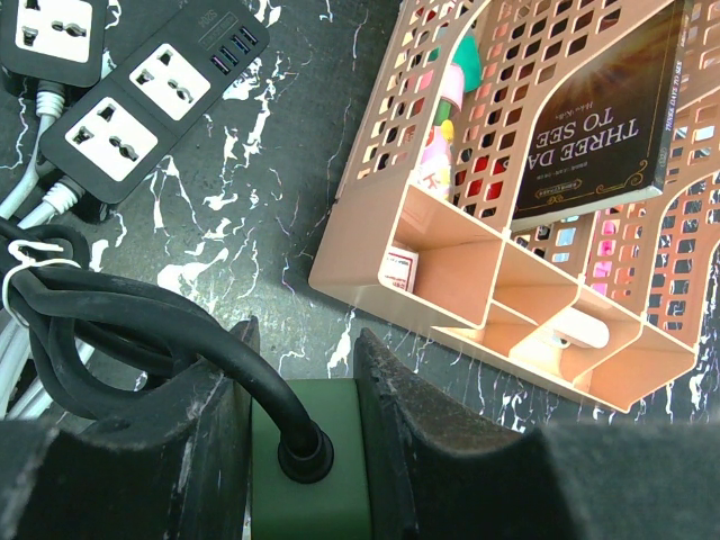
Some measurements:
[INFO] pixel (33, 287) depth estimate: 0.121 m.
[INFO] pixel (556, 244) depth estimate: 0.391 m.
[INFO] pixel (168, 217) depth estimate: 0.294 m.
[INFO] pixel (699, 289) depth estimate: 0.454 m.
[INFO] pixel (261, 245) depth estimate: 0.326 m.
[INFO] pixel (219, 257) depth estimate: 0.310 m.
